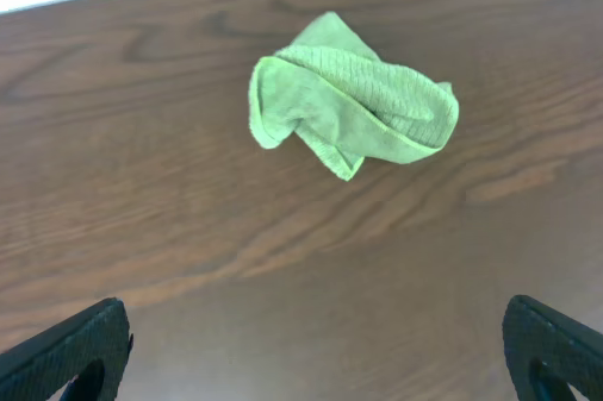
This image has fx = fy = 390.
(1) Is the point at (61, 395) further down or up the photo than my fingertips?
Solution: down
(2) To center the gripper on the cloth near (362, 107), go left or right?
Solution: right
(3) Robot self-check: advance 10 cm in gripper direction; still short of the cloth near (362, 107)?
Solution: yes
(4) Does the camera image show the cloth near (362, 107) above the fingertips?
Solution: yes
